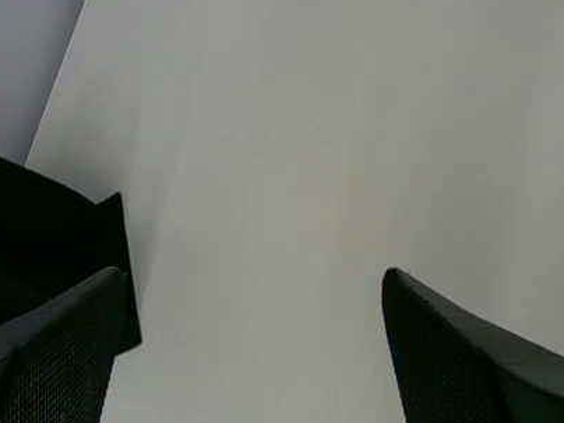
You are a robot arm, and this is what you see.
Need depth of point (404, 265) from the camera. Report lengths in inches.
20.1
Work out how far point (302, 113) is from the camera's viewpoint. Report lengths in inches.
24.3
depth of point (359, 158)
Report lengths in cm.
56.6
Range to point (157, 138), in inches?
28.5
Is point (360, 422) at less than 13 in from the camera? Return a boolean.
False
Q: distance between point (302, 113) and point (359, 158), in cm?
9.5
